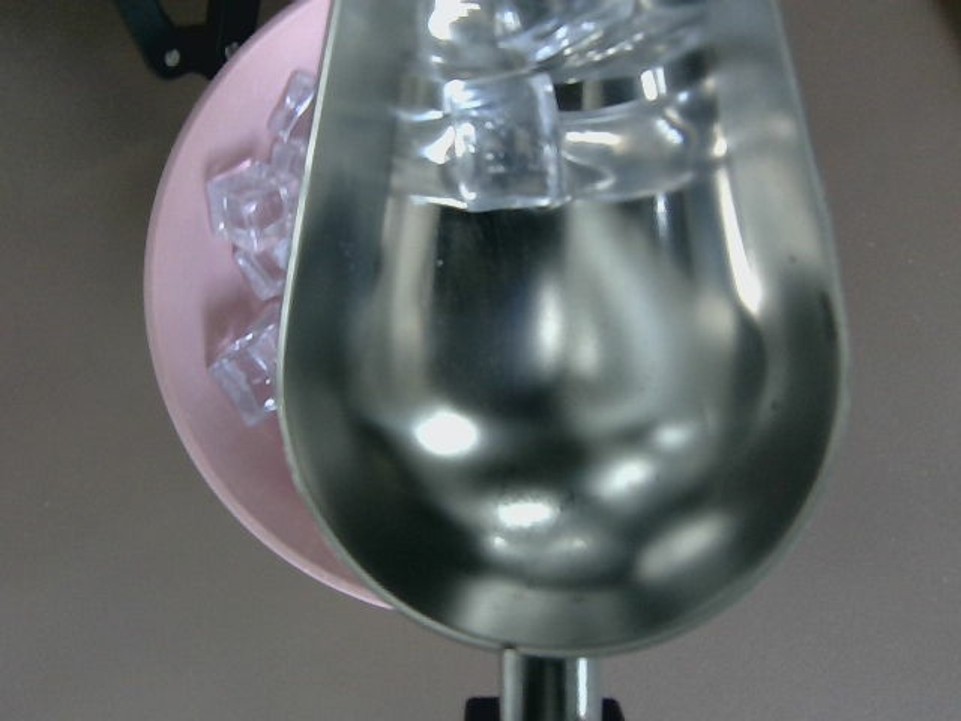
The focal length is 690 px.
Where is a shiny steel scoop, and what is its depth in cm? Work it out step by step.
Pixel: (559, 416)
Opposite edges: (281, 359), (843, 359)
Apparent size = 843 − 281 = 562 px
Physical size ≈ 10.5 cm
Distance from the camera = focal length × physical size / apparent size = 690 × 10.5 / 562 = 12.9 cm
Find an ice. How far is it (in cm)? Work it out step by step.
Pixel: (505, 161)
Opposite edges: (454, 146), (557, 138)
Apparent size = √((557 − 454)² + (146 − 138)²) = 103 px
Physical size ≈ 2.2 cm
Distance from the camera = focal length × physical size / apparent size = 690 × 2.2 / 103 = 14.7 cm
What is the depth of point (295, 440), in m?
0.13
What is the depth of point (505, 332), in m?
0.15
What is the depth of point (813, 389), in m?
0.13
